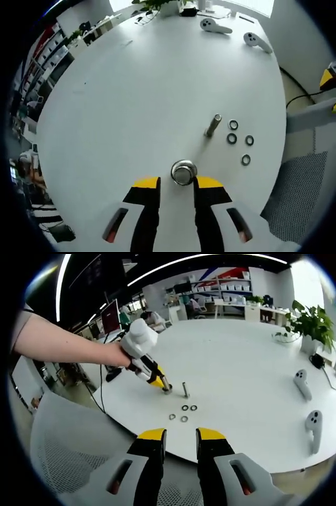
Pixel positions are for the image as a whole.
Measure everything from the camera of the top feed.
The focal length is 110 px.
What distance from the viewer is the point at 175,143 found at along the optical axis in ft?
0.599

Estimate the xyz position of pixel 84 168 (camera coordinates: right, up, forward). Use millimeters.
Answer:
(-213, -95, 181)

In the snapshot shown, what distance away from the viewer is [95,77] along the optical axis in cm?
28.1

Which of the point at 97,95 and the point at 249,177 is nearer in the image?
the point at 249,177

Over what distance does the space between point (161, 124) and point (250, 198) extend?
21.5cm

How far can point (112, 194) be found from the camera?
0.160m

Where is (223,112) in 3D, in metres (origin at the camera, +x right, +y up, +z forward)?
(0.090, 0.030, 0.193)

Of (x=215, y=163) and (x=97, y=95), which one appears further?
(x=97, y=95)

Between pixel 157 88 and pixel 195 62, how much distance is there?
122mm

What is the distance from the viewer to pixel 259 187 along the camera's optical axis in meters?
0.137

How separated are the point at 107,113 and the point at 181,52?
0.258m

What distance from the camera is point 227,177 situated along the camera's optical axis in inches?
6.10

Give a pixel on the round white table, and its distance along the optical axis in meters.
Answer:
(131, 105), 0.218 meters

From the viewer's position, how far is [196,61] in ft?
0.803

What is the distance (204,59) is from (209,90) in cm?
11.2

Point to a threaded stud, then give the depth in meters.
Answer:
[212, 126], 0.142 meters

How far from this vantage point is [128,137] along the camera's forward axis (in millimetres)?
194

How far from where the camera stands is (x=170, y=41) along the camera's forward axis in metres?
0.297
